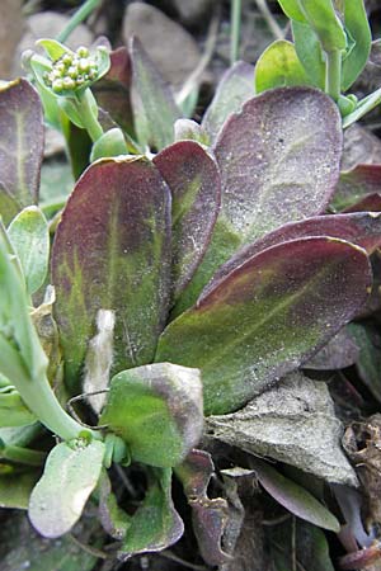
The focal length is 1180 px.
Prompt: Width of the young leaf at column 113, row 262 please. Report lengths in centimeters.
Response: For the young leaf at column 113, row 262, the width is 2 centimeters.

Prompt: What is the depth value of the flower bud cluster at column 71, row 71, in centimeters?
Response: Looking through the camera, the flower bud cluster at column 71, row 71 is about 22 centimeters away.

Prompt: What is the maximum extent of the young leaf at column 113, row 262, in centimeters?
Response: In the real world, the longest dimension of the young leaf at column 113, row 262 is about 4 centimeters.

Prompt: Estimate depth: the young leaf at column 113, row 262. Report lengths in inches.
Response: Seen from the camera, the young leaf at column 113, row 262 lies at a depth of 9 inches.

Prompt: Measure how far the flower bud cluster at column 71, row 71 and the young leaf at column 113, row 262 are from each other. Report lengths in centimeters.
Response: The straight-line distance between the flower bud cluster at column 71, row 71 and the young leaf at column 113, row 262 is 4 centimeters.

